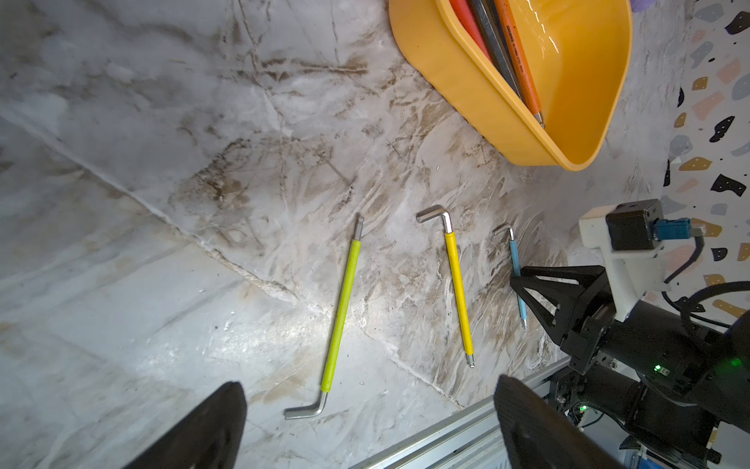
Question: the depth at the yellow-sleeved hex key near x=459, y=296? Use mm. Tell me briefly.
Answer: About 279 mm from the camera.

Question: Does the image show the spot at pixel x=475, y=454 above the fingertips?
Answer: No.

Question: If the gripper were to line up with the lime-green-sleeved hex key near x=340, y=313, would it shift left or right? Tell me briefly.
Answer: Left for the lime-green-sleeved hex key near x=340, y=313.

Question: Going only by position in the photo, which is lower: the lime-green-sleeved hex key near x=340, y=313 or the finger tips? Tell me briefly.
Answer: In the photo, the finger tips appear lower than the lime-green-sleeved hex key near x=340, y=313.

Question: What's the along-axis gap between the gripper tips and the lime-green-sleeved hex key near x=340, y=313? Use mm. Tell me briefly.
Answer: 107 mm or so.

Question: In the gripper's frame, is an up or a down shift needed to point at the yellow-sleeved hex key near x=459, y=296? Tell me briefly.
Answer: The gripper should go down.

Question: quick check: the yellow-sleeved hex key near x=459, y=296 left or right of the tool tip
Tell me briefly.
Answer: Right, that's it.

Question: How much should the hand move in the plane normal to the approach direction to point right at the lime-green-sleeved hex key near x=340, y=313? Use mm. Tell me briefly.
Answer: Shift 25 mm to the left and 57 mm down.

